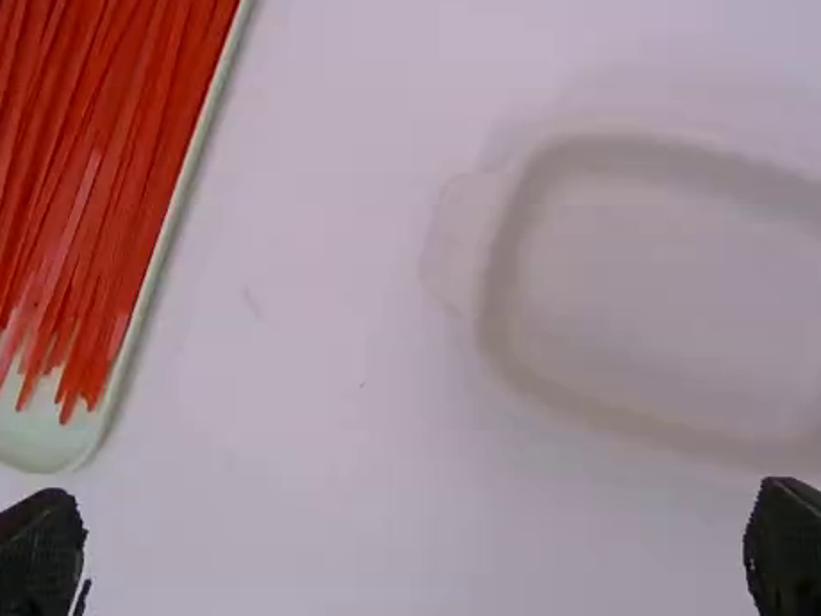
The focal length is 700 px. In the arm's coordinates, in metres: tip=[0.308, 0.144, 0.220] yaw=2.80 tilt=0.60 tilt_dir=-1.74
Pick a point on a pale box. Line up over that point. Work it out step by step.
Pale box: at (696, 295)
Going straight down, the gripper lands at: (480, 407)
Gap right in the image ≈ 0.106 m
Gap up in the image ≈ 0.052 m
Image right, in the arm's axes = (cos(yaw), sin(yaw)) = (cos(2.80), sin(2.80)) = (-0.942, 0.335)
Image up, in the arm's axes = (-sin(yaw), cos(yaw)) = (-0.335, -0.942)
Move = gap right × image right + gap up × image up = 0.106 × (-0.942, 0.335) + 0.052 × (-0.335, -0.942) = (-0.117, -0.013) m
Target = tip + move = (0.308, 0.144) + (-0.117, -0.013) = (0.191, 0.131) m
Distance to move = √((-0.117)² + (-0.013)²) = 0.118 m
Lined up before moving (within 0.02 m)? 0.118 ≥ 0.02, so no
